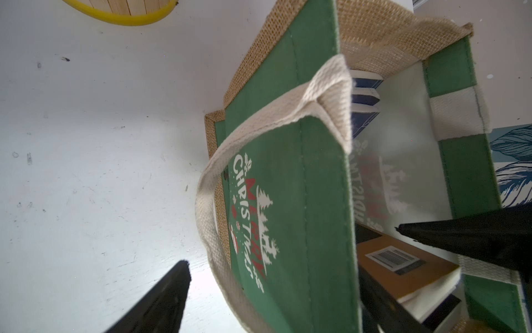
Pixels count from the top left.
To aim straight at the white handle strap, how far up or down in the end effector's frame should the gripper travel (meters)? -> up by 0.075 m
lateral delta fingertips to the white handle strap
[meters] -> right by 0.023 m
What distance along the pointing axis separates the jaws from the white handle strap (meters)? -> approx. 0.019 m
